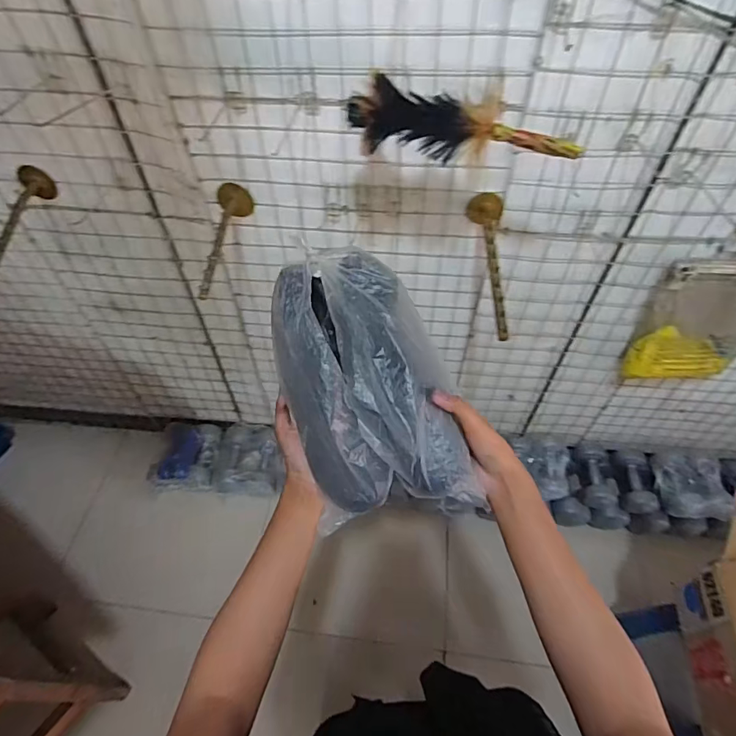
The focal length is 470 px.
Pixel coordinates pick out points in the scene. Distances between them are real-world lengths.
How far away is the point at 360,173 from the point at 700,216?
25.23 inches

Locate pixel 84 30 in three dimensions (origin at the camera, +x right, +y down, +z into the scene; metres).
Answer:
(-0.443, -0.527, 0.733)

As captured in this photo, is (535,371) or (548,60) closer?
(548,60)

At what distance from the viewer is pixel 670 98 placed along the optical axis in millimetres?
736

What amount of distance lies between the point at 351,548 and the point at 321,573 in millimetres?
119

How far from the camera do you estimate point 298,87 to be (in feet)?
2.528

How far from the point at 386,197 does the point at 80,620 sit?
1.576m

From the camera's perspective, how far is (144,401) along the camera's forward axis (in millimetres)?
1666

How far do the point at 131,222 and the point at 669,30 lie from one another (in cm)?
101.8

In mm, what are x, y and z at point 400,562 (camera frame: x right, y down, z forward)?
(100, 607, 1462)

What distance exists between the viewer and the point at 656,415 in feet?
4.618

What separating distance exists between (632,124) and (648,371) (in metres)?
0.605

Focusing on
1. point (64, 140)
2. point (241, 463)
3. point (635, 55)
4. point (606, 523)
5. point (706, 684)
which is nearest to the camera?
point (635, 55)

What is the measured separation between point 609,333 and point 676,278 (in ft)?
0.796

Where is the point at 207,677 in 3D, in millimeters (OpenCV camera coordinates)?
(-134, 257, 391)

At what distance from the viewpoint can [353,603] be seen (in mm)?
1434

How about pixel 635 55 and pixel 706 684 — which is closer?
pixel 635 55

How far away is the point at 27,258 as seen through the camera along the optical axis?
1.160 m

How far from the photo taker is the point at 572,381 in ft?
4.327

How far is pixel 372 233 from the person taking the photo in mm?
970

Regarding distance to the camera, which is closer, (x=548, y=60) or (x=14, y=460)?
(x=548, y=60)

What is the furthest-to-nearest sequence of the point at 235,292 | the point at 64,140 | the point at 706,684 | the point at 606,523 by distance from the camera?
the point at 606,523 > the point at 235,292 > the point at 64,140 > the point at 706,684

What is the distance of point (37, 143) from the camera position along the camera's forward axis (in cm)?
90.2
